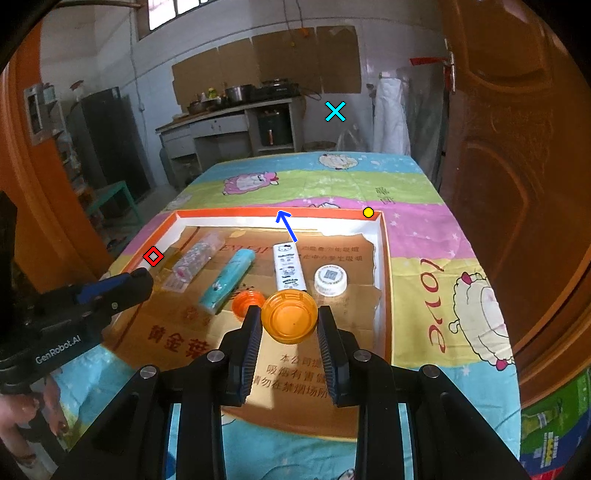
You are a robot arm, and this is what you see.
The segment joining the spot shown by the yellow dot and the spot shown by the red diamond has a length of 11.4 inches.
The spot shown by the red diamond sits 11.0 inches from the camera.
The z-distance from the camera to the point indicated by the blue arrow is 11.1 inches.
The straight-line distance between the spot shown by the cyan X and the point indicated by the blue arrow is 72.4 inches.
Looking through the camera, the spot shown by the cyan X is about 68.0 inches away.
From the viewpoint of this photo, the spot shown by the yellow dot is 10.0 inches away.
